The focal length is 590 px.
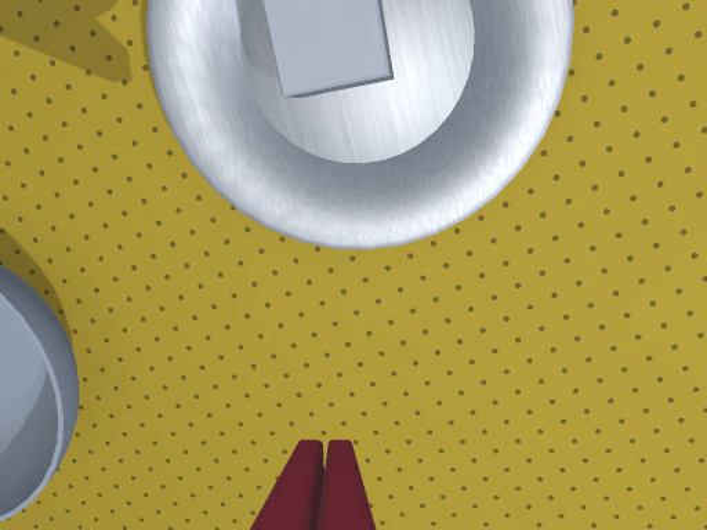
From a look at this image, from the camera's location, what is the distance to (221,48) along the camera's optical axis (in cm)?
31.7

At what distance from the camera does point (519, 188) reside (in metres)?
0.33

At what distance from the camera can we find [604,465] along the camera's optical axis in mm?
367

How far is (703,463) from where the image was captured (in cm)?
35.9

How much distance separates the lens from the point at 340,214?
329 mm

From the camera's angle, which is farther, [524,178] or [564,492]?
[564,492]

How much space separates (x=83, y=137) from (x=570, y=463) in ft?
1.17

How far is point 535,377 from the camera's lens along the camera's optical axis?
356 mm

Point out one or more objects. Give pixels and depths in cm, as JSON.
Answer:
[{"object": "cube", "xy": [327, 44], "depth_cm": 26.6}, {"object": "plate", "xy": [365, 135], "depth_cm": 32.5}]

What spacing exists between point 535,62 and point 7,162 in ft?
1.01

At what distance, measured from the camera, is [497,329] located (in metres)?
0.35

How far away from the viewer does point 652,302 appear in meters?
0.34

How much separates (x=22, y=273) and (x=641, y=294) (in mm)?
376

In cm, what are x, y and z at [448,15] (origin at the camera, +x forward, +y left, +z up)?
(30.4, -4.9, 12.8)

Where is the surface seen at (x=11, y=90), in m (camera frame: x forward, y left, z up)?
(0.343, 0.199, 0.102)

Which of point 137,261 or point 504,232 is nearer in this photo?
point 504,232

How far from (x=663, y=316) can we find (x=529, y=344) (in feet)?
0.25

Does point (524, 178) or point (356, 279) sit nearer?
point (524, 178)
